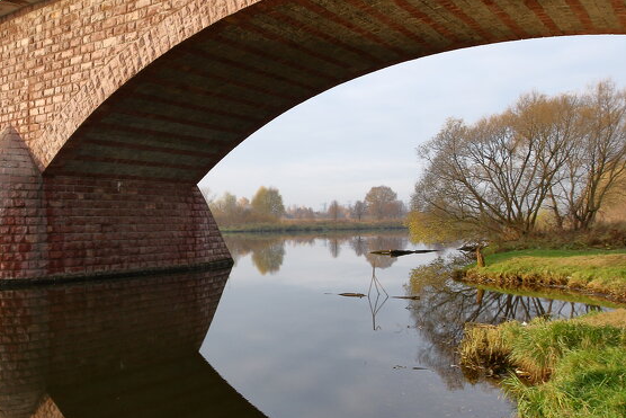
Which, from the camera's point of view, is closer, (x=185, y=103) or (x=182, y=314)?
(x=182, y=314)

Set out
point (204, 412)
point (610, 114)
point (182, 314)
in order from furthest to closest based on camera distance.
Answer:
1. point (610, 114)
2. point (182, 314)
3. point (204, 412)

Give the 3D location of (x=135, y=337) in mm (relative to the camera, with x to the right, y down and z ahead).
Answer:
(-2692, 1933, 8593)

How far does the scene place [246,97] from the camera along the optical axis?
1599 centimetres

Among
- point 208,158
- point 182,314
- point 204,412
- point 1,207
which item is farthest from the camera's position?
point 208,158

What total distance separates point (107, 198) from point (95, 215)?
0.65 metres

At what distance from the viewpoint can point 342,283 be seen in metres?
17.6

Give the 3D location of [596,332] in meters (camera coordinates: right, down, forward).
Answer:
(2.97, 1.37, 7.14)

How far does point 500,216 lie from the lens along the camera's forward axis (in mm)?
26150

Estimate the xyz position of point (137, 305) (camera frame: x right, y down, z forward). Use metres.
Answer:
(-3.52, 1.93, 11.40)

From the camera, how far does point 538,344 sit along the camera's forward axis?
7.00 metres

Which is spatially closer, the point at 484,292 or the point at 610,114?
the point at 484,292

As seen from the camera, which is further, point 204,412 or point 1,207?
point 1,207

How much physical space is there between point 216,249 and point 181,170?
359 cm

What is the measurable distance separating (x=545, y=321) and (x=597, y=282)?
773 centimetres

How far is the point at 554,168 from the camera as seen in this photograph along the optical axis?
25849 mm

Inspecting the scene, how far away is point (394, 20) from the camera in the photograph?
40.2ft

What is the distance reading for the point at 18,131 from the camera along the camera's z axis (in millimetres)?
13949

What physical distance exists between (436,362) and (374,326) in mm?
2657

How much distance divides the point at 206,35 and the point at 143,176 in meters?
6.73

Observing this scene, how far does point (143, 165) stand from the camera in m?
16.6

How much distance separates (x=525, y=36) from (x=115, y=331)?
10.1 metres

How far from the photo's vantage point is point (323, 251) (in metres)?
34.5
